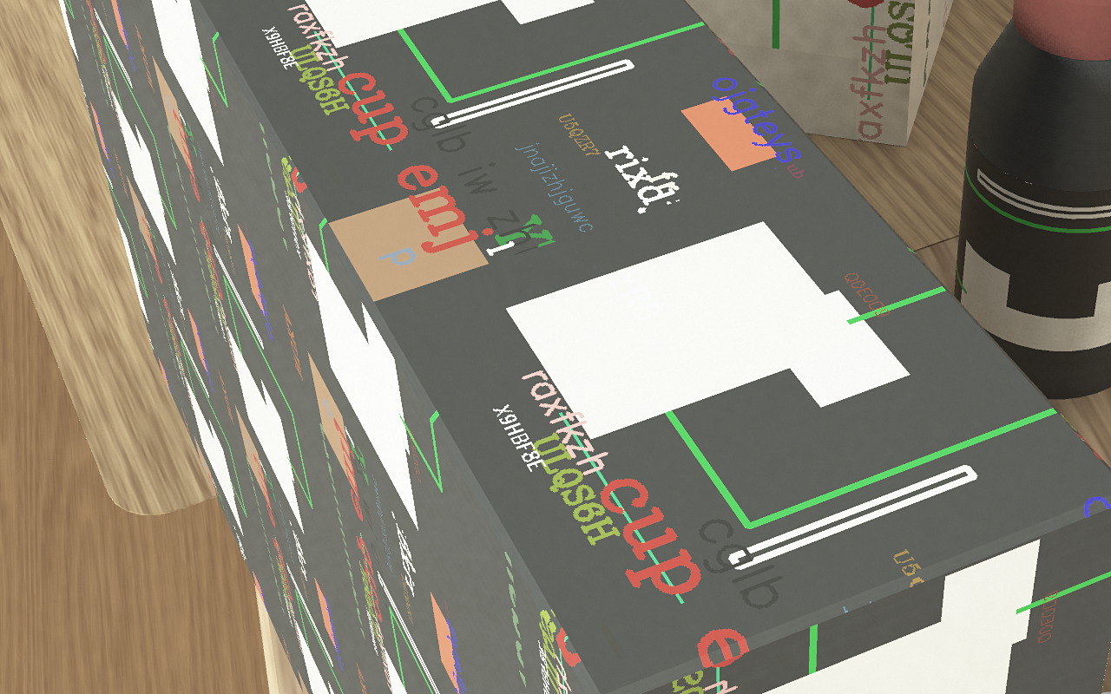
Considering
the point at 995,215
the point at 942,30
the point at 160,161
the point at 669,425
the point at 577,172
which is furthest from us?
the point at 942,30

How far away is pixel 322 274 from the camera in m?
0.234

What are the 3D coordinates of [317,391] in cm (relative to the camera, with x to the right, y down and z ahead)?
(-3.1, 0.6, 26.7)

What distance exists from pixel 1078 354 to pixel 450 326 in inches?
11.01

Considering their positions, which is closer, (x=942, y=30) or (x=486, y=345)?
(x=486, y=345)

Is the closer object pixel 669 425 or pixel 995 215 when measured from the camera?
pixel 669 425

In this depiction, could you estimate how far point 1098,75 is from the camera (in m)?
0.417

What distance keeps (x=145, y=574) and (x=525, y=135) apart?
1.437 m

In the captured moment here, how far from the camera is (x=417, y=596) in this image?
0.801ft

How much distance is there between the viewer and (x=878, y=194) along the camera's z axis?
52.6 centimetres

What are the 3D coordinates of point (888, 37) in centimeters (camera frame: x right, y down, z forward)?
(8.3, -7.7, 51.8)

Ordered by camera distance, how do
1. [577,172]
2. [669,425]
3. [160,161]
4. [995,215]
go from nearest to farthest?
[669,425] → [577,172] → [160,161] → [995,215]

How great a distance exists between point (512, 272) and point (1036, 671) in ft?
0.217

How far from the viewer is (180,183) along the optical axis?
0.334 m

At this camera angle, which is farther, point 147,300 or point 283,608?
point 147,300

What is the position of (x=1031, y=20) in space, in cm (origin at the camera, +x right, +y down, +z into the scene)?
(9.6, -6.6, 41.7)

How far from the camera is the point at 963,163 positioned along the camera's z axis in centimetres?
53.3

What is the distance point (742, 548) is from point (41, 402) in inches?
64.99

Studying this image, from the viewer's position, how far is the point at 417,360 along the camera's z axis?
207mm

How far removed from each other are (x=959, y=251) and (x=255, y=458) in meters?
0.183

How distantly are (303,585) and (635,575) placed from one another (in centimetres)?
17.9

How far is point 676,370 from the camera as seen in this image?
0.669 ft

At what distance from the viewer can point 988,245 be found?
451 mm
